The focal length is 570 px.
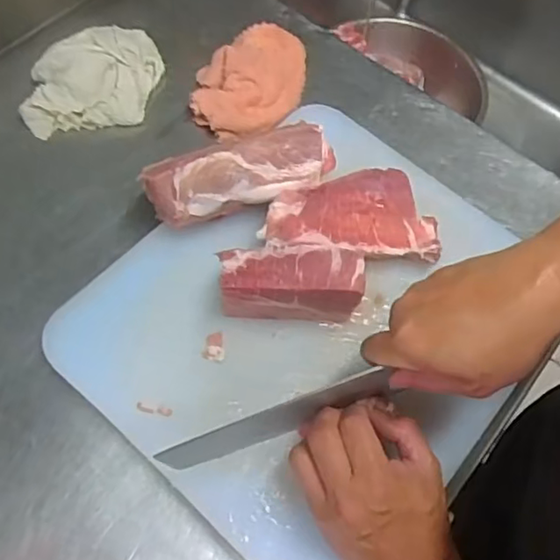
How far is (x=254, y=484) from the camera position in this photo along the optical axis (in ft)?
1.487

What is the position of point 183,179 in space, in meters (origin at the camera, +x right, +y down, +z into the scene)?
(-0.085, -0.088, 0.505)

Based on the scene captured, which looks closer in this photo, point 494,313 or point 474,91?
point 494,313

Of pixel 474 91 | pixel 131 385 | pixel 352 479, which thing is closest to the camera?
pixel 352 479

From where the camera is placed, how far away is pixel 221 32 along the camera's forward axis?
72.8cm

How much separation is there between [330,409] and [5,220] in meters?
0.379

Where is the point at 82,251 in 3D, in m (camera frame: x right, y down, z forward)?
(-0.195, -0.028, 0.564)

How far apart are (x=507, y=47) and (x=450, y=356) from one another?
1.021 metres

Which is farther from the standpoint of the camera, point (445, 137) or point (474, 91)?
point (474, 91)

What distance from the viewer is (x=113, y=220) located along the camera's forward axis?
57.6 cm

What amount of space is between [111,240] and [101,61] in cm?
21.0

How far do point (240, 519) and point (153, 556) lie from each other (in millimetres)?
81

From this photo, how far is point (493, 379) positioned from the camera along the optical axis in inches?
13.99

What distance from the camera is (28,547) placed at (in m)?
0.449

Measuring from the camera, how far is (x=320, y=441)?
39.4 cm

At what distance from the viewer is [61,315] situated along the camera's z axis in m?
0.501

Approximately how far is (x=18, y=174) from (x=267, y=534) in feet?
1.398

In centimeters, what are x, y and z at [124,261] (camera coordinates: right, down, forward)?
(-14.2, -1.7, 52.3)

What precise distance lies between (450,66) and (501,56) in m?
0.204

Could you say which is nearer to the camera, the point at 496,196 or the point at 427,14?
the point at 496,196

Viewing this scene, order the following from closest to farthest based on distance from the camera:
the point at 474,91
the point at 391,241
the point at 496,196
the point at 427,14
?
the point at 391,241
the point at 496,196
the point at 474,91
the point at 427,14

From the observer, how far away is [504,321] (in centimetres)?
34.4

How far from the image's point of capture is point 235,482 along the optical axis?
451 mm
